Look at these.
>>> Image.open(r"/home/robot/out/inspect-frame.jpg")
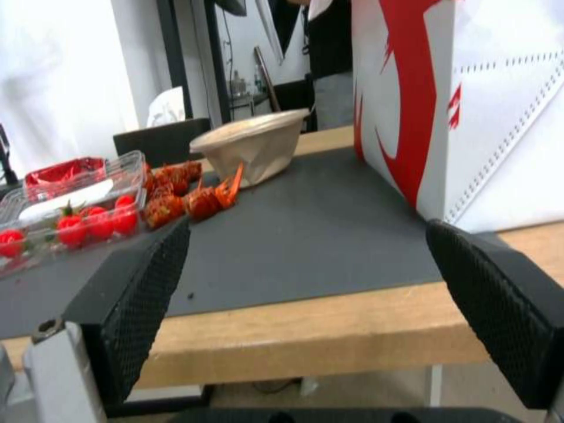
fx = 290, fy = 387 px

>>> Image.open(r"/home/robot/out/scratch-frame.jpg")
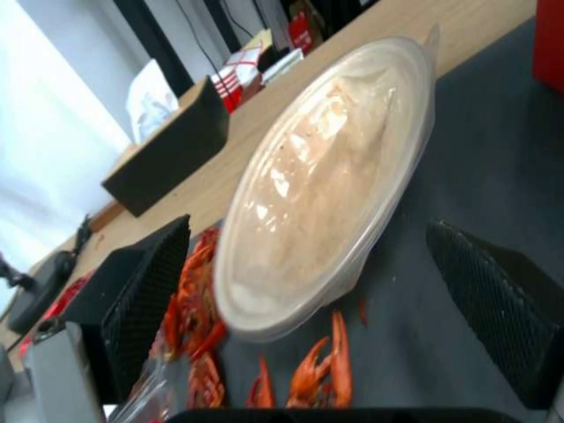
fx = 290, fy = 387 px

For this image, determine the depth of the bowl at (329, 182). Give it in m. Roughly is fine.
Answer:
0.28 meters.
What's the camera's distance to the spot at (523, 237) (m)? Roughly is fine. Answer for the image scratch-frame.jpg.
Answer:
About 0.17 meters from the camera.
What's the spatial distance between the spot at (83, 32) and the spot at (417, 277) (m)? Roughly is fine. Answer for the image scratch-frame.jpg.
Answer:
Roughly 0.69 meters.
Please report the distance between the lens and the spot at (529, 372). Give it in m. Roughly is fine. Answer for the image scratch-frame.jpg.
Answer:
It's about 0.07 meters away.
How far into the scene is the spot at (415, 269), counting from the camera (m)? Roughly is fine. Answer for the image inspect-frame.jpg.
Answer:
Maybe 0.20 meters.
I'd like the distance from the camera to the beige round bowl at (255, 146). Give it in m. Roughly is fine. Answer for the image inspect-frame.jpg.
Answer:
Roughly 0.40 meters.
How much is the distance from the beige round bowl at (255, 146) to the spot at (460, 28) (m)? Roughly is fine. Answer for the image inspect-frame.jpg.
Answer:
My estimate is 0.27 meters.
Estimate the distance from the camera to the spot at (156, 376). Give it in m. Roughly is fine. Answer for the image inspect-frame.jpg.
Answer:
The camera is 0.18 meters from the spot at (156, 376).
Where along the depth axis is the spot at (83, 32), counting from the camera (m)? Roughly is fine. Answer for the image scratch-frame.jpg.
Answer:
Looks like 0.56 meters.
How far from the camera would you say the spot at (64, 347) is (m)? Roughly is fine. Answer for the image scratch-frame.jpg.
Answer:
Somewhere near 0.06 meters.
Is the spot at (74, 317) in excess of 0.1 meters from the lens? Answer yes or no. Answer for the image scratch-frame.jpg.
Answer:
No
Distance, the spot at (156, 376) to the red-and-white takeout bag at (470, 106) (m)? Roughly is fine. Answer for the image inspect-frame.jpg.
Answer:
Close to 0.25 meters.
